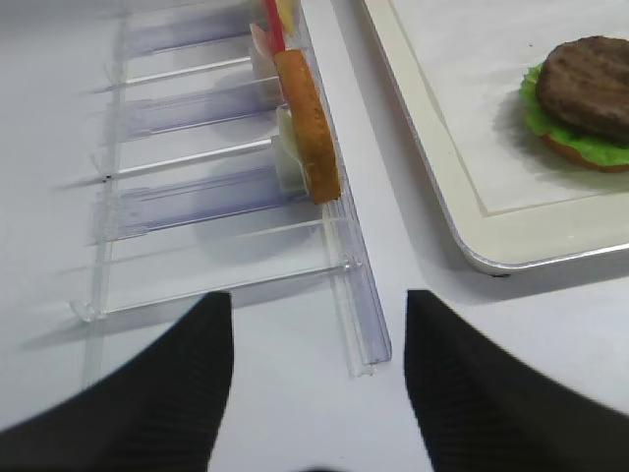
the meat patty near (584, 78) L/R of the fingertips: right
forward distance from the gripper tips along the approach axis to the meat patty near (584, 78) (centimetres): 23
